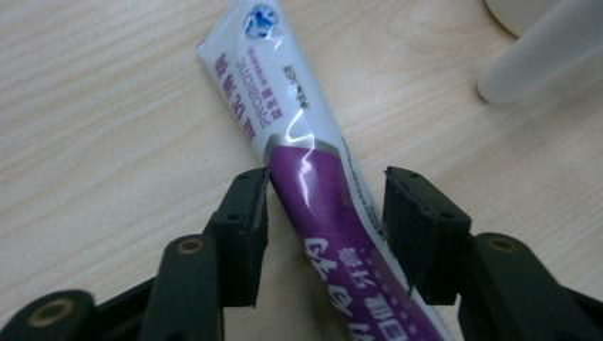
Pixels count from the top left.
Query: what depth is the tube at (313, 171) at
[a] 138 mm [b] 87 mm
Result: b
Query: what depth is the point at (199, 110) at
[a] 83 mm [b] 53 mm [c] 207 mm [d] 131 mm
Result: d
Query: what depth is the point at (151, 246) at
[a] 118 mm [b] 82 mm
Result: a
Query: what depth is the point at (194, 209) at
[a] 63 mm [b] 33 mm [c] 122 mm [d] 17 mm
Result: c
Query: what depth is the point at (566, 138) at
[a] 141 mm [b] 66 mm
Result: a
